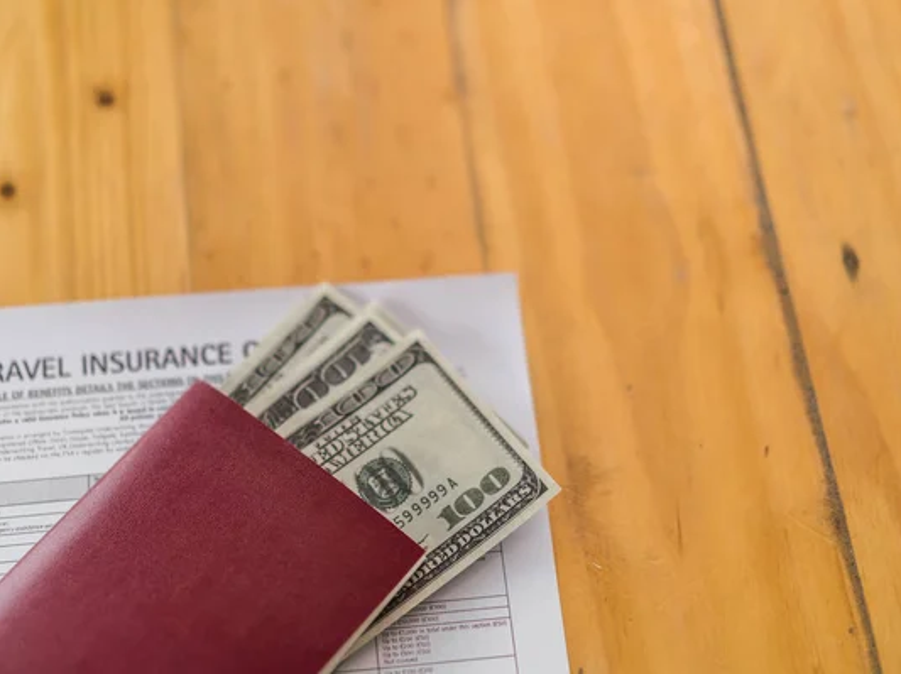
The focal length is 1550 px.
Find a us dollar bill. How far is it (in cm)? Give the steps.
Location: (423, 463)
Edge pixels: (355, 379), (491, 548)
Apparent size = sqrt((491 - 355)^2 + (548 - 379)^2) = 217 px
Actual size: about 6.6 cm
Distance from the camera = focal length * actual size / apparent size = 1550 * 6.6 / 217 = 47.1 cm
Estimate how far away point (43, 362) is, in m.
0.49
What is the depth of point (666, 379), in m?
0.49
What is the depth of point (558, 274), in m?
0.50
